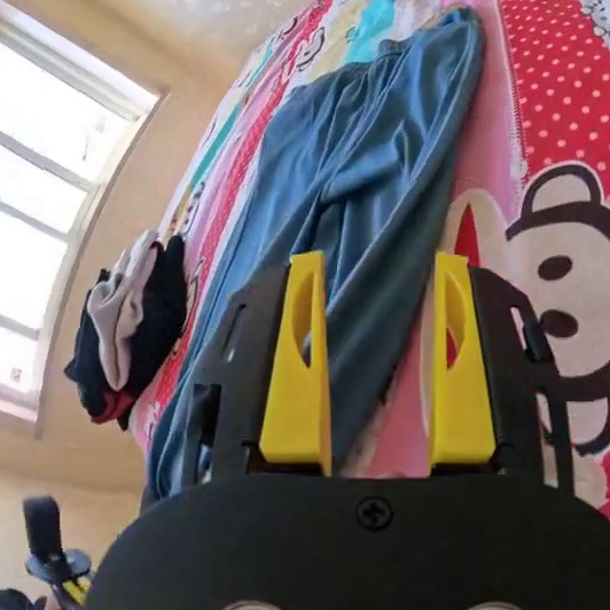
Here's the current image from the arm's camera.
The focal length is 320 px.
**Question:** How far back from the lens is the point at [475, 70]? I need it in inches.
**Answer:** 9.9 inches

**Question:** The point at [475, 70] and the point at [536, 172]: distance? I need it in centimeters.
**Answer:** 16.0 centimeters

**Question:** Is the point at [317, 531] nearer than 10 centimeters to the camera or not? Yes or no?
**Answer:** Yes

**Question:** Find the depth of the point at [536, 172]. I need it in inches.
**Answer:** 7.6 inches

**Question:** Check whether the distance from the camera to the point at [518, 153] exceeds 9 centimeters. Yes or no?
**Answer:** Yes

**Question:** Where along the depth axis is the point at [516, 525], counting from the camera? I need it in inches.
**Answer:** 1.6 inches

